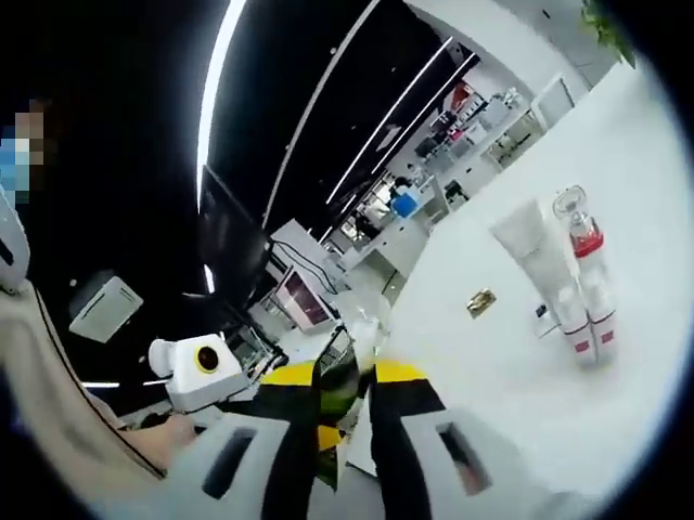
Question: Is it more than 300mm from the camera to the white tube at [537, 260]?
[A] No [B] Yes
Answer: [A] No

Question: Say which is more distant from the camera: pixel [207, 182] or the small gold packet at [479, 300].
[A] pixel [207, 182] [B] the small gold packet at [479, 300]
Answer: [A] pixel [207, 182]

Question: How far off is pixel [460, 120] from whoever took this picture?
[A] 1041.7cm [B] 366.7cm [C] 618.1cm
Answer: [B] 366.7cm

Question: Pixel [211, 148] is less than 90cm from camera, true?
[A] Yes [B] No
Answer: [B] No

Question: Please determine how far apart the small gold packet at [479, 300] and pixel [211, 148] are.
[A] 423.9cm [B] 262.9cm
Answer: [B] 262.9cm

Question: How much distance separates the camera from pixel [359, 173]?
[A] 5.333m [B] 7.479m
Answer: [A] 5.333m

